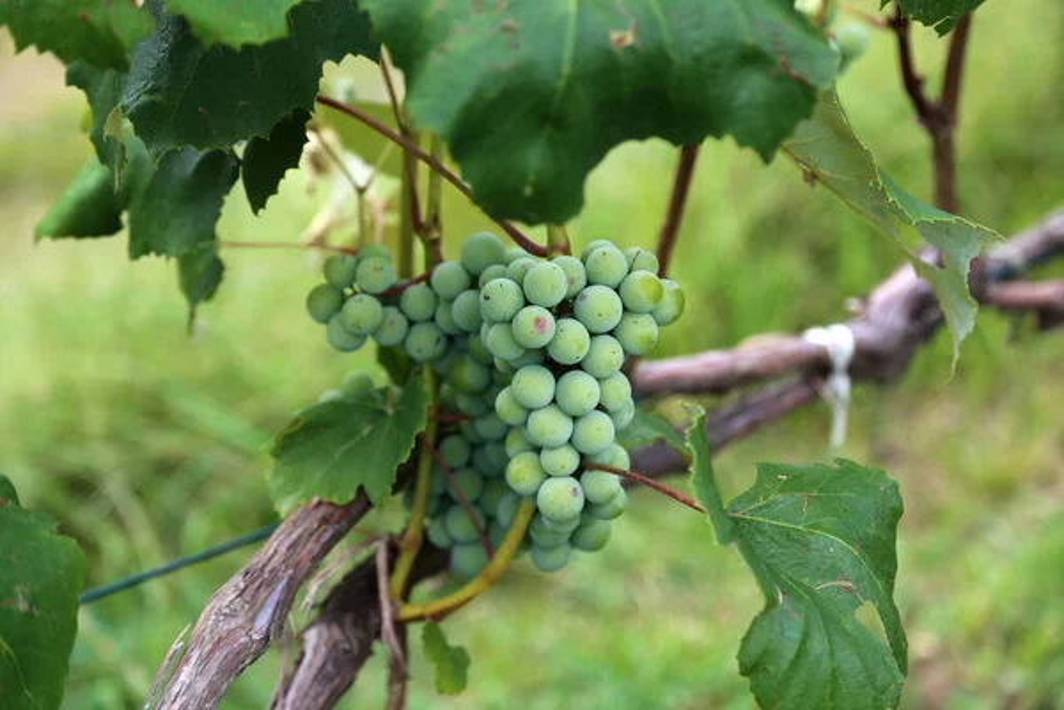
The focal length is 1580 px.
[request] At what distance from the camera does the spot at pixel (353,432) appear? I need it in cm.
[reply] 50.7
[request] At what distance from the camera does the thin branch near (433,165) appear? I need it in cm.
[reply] 47.4
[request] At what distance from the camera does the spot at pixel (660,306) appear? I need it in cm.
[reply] 46.2
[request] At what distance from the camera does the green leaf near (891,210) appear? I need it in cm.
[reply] 46.6
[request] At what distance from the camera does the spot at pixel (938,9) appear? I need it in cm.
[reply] 41.9
